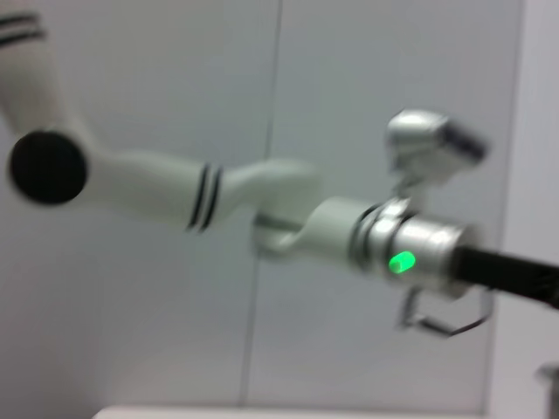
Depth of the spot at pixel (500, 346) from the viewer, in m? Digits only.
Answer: 0.887
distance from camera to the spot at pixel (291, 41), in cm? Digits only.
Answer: 78.7
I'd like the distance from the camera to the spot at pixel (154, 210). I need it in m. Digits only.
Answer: 0.467
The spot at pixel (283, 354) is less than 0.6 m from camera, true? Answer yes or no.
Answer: No
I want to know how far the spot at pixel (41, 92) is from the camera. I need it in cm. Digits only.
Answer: 41.9
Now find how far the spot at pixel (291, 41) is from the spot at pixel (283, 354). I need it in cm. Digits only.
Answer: 47.4
